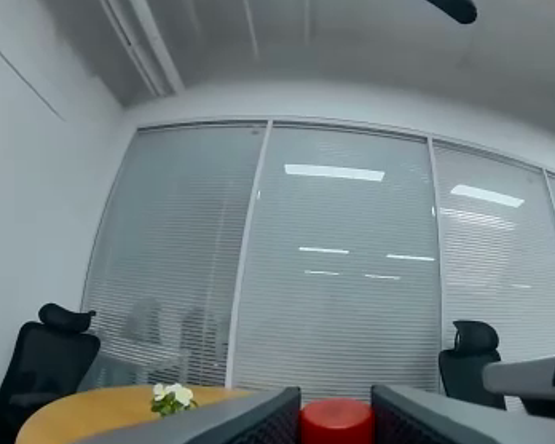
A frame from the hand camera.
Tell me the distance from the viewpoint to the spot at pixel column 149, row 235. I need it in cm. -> 149 cm
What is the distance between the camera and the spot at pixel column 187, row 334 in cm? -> 120 cm
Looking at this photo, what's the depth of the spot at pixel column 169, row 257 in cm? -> 140 cm
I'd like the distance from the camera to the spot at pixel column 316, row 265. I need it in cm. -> 125 cm
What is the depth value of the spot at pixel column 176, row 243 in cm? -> 143 cm
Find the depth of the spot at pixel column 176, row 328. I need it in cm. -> 123 cm
